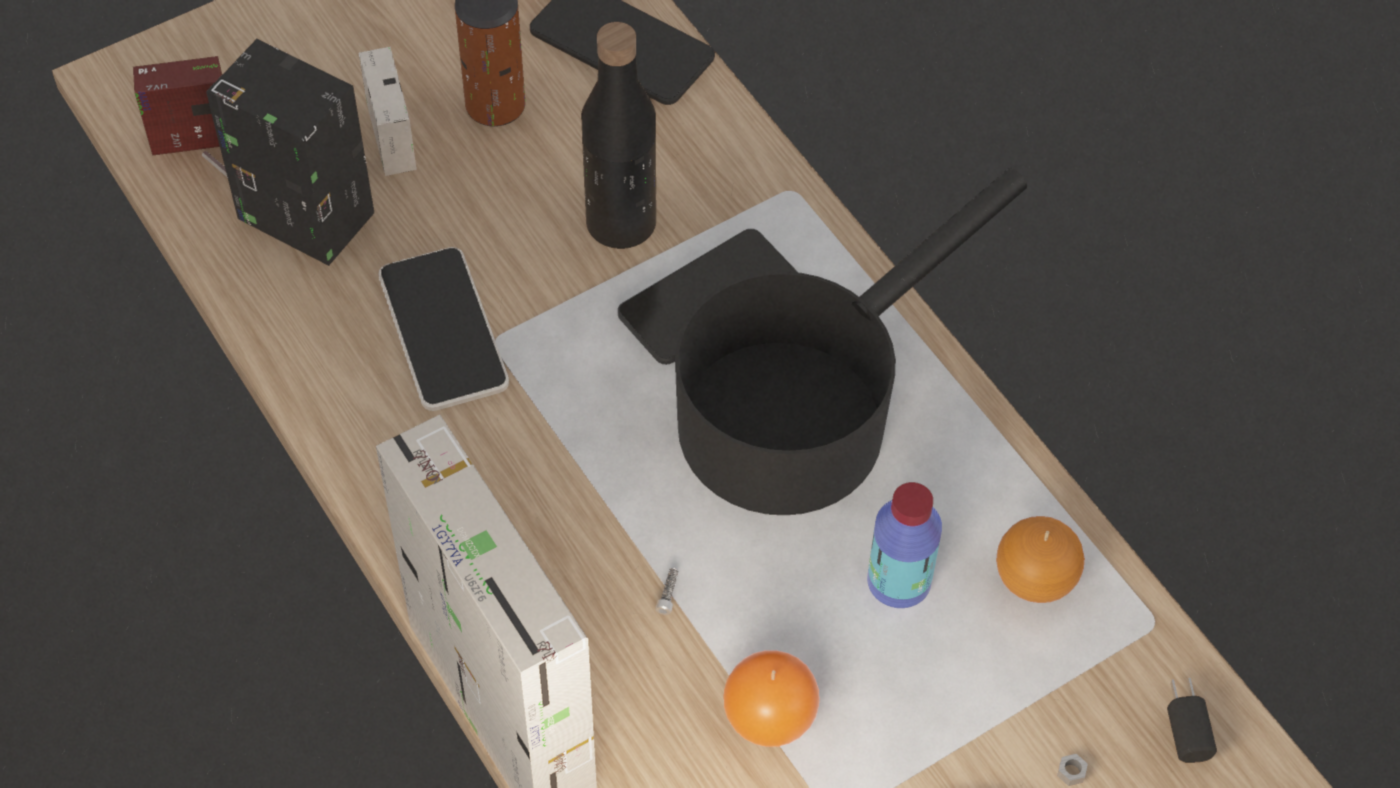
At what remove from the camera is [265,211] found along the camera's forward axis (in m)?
1.959

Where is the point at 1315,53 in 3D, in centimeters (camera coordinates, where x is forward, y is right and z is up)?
(333.9, 87.3, 48.3)

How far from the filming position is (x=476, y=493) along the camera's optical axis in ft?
5.087

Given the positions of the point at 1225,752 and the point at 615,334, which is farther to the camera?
the point at 615,334

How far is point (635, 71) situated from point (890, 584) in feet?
1.459

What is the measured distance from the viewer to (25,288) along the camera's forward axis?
121.46 inches

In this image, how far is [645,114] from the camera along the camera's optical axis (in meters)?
1.869

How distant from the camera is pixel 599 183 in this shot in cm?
191.9

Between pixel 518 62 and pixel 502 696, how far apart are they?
652 millimetres

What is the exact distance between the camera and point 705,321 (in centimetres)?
185.7

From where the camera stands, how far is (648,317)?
193.5 centimetres

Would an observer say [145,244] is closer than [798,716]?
No

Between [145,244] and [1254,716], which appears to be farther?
[145,244]

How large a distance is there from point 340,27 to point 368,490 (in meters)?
0.490

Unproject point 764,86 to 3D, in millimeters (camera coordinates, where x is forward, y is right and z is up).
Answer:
(3292, 90, 430)

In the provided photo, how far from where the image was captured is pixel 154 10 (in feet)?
11.014

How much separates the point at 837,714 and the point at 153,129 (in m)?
0.778

